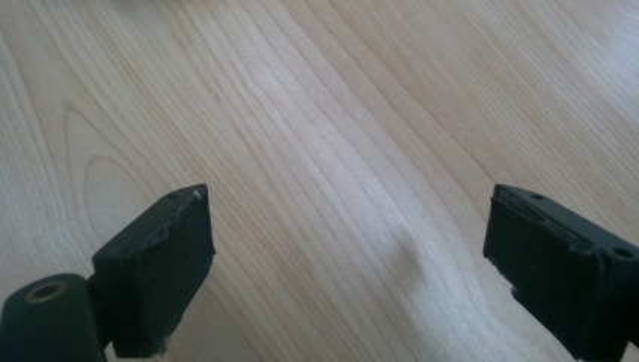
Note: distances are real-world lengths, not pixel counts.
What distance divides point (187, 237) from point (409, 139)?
0.104 m

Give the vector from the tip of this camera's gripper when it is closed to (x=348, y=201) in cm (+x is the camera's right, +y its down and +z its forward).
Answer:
(0.4, 0.2, 2.5)

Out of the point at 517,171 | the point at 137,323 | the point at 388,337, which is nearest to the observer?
the point at 137,323

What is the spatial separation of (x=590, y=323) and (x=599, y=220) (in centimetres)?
10.6

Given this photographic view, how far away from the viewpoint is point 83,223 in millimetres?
130

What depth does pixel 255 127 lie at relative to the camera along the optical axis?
0.477ft

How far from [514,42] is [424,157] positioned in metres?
0.082

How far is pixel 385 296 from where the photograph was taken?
12.7 centimetres

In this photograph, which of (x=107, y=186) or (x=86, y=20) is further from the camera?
(x=86, y=20)

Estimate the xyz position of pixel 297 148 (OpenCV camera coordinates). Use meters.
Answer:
(-0.009, -0.014, 0.143)

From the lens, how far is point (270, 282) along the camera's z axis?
0.127 metres

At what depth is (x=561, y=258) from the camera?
6.6 centimetres

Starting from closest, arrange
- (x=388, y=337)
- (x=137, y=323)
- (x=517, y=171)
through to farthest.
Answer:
(x=137, y=323)
(x=388, y=337)
(x=517, y=171)

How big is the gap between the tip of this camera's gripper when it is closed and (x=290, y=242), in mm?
34

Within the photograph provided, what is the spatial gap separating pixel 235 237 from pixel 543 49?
0.574 ft

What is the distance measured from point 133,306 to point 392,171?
10.9 cm

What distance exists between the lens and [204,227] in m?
0.087

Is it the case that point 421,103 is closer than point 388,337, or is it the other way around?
point 388,337

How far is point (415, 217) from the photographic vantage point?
0.449 ft

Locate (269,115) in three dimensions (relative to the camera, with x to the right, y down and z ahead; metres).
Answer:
(-0.022, -0.029, 0.147)

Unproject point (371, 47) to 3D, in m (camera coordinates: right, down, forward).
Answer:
(0.026, -0.065, 0.160)

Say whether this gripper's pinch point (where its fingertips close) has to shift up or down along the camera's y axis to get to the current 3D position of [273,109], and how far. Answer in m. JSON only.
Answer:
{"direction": "up", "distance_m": 0.039}

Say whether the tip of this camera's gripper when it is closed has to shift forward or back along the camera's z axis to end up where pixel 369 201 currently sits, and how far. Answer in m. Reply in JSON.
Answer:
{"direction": "forward", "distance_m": 0.026}

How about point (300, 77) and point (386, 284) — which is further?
point (300, 77)

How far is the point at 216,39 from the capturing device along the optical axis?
158 mm

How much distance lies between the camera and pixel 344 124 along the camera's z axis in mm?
147

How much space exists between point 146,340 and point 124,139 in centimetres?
10.6
